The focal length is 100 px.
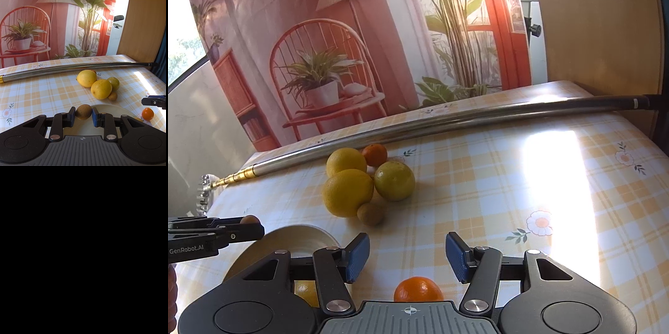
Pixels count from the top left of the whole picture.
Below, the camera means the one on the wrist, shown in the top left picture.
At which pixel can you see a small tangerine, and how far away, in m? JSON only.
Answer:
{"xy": [147, 114], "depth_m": 0.201}

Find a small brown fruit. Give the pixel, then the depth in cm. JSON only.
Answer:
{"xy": [83, 112], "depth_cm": 12.6}

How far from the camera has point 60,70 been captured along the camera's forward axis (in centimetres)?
32.9

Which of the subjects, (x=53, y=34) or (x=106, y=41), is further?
(x=106, y=41)

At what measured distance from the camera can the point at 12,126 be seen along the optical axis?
0.157 m

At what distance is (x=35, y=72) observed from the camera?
0.966 ft

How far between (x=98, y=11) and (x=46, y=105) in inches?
28.09

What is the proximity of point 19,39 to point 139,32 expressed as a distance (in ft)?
2.767

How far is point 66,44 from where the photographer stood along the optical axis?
0.678 m

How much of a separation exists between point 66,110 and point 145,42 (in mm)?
689

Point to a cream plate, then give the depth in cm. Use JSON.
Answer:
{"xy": [105, 108], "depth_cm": 20.8}

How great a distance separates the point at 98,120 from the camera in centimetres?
9.9

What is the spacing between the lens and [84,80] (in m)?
0.276

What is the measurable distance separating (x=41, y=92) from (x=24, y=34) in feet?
1.733

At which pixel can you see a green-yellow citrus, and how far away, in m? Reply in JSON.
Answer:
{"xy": [114, 83], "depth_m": 0.278}

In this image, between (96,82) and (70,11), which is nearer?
(96,82)

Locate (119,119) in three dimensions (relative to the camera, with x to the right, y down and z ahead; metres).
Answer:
(0.039, 0.038, 0.090)

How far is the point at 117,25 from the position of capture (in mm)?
827

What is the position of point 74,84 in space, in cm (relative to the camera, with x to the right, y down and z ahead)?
(-2.6, 0.5, 29.5)

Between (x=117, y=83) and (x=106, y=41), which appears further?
(x=106, y=41)

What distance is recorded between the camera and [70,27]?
59.9cm

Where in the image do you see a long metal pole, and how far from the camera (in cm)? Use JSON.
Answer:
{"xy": [64, 71], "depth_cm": 33.6}
